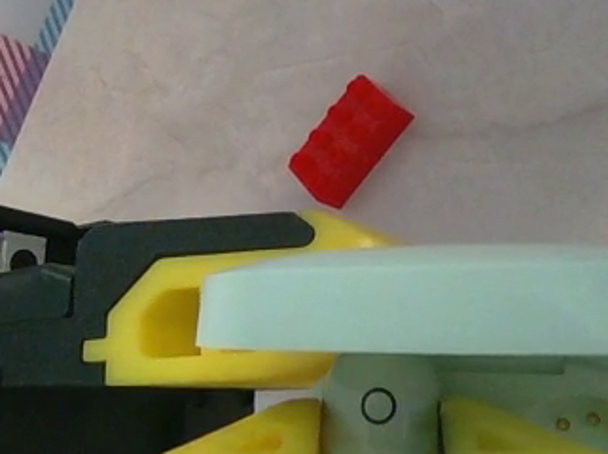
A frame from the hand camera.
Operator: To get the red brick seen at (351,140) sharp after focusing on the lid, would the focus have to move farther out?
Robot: Yes.
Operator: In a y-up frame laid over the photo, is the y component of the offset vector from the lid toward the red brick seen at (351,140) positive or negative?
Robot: Positive.
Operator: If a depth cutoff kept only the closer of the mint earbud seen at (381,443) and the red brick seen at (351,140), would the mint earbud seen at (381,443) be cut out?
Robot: No.
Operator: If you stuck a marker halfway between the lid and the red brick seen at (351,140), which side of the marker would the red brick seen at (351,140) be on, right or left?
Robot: Left.
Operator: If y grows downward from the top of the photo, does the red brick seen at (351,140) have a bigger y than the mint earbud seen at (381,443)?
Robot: No.
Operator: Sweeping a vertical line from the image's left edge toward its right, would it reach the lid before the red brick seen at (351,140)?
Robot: No.
